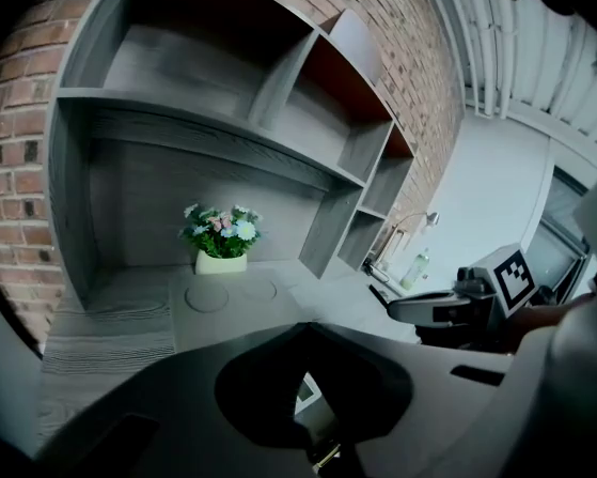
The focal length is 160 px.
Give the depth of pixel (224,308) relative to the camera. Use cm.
~25.9 centimeters
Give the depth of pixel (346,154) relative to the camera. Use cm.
~46.9 centimeters
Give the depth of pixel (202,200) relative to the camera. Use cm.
~33.2 centimeters
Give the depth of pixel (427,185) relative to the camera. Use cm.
~117.3 centimeters
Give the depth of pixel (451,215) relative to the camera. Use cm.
~134.1 centimeters
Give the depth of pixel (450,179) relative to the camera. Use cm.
~133.4 centimeters
